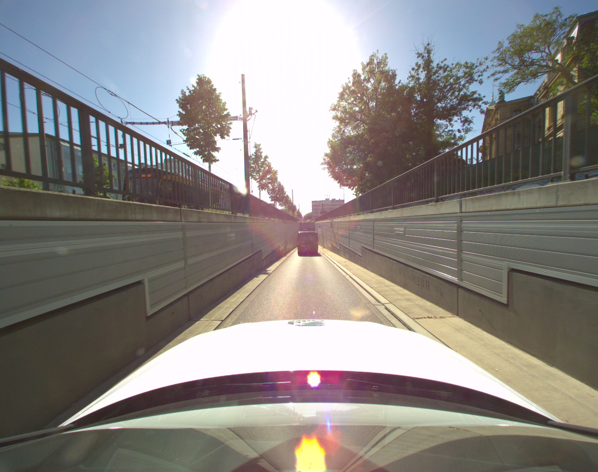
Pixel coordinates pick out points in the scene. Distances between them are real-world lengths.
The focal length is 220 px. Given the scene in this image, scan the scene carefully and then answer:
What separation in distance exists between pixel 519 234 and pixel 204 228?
5.21 meters

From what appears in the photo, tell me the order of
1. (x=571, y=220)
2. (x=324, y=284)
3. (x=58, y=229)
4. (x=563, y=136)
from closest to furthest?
(x=58, y=229) → (x=571, y=220) → (x=563, y=136) → (x=324, y=284)

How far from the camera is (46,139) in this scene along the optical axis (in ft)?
6.88

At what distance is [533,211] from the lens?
2635 millimetres

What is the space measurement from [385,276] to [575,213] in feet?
18.6

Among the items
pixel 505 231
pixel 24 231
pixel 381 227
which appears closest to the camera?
pixel 24 231

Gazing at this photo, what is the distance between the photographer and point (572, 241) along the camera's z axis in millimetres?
2250

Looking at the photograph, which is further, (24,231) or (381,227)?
(381,227)

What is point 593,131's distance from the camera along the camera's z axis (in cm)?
218

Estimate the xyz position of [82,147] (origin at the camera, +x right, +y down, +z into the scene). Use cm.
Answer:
(-240, -94, 243)

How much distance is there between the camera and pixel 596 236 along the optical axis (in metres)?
2.07

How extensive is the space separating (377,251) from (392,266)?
1471 millimetres

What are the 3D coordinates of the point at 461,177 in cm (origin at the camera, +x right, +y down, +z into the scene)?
(291, -105, 412)

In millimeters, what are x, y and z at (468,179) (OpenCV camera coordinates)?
(2893, -950, 3908)

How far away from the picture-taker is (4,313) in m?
1.61

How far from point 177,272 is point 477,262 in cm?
485

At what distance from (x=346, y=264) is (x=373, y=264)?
3232 mm

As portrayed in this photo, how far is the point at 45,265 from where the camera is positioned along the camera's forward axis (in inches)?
73.5

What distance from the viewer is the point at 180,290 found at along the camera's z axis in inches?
151

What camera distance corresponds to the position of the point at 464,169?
4025 mm

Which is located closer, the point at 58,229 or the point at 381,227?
the point at 58,229

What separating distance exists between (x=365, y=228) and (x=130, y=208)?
876cm

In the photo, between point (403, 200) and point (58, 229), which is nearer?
point (58, 229)
